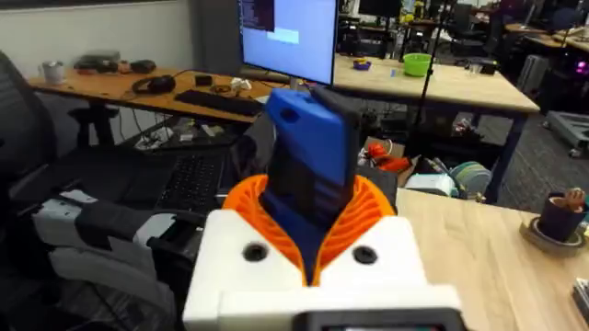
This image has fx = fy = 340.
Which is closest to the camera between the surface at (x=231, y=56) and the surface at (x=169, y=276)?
the surface at (x=169, y=276)
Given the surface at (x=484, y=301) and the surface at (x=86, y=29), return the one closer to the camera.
the surface at (x=484, y=301)
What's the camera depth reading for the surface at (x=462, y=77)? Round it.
2.5 metres
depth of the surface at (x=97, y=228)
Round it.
0.4 metres
